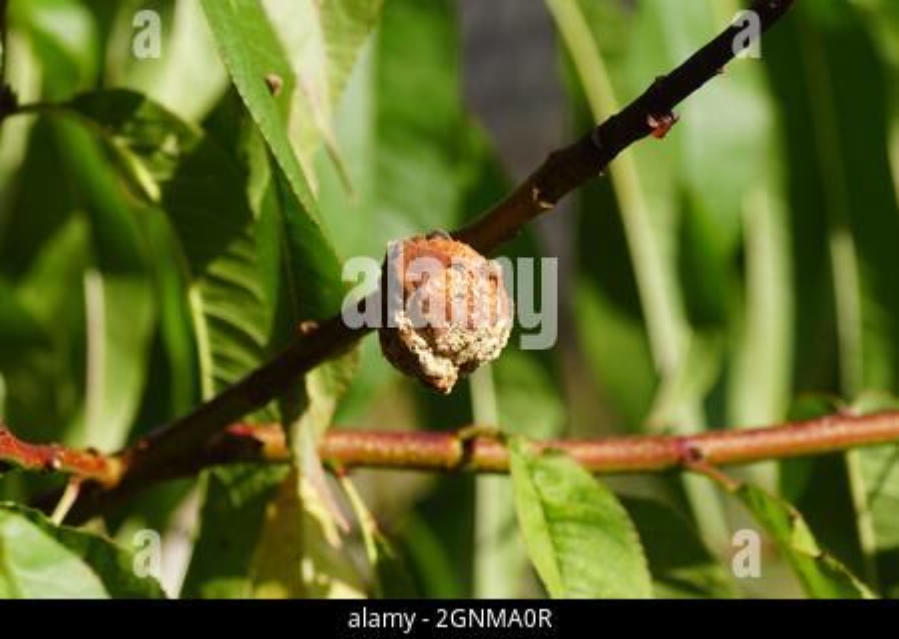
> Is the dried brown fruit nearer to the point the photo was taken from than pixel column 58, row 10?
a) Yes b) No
a) Yes
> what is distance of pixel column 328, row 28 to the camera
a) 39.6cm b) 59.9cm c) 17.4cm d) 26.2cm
b) 59.9cm
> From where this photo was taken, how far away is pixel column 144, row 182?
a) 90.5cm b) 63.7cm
b) 63.7cm
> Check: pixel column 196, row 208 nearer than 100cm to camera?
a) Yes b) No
a) Yes
